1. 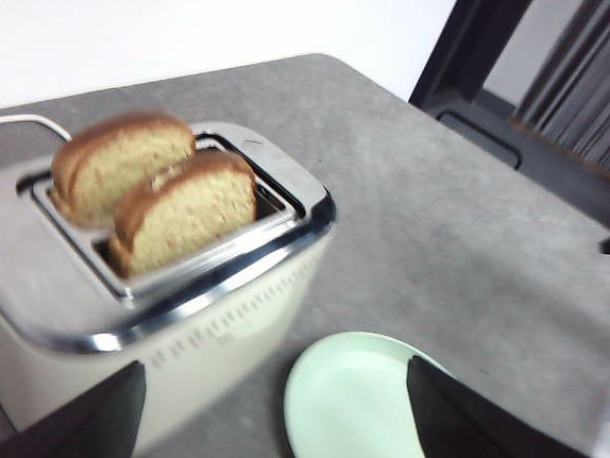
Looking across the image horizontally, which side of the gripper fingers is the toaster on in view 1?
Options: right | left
left

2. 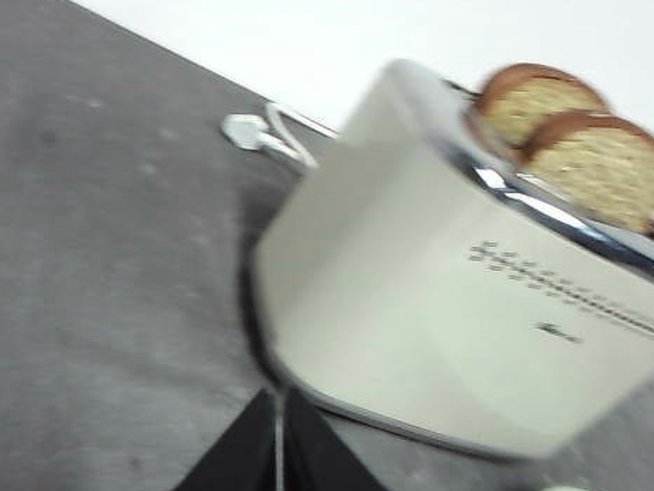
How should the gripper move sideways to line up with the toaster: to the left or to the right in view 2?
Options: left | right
right

